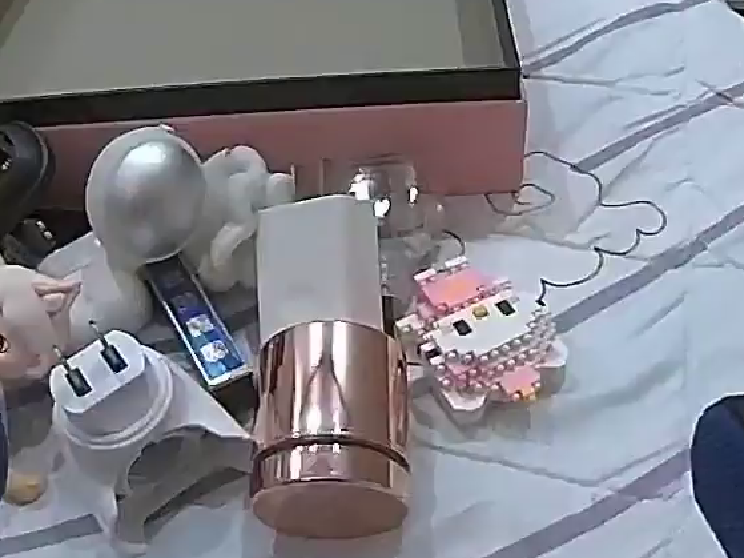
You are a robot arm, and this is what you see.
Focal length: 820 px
Swinging the camera left or right: which one points it more at the silver ball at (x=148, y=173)?
left
Would lifting the silver ball straight up in the picture leave it on the left side of the image?
yes
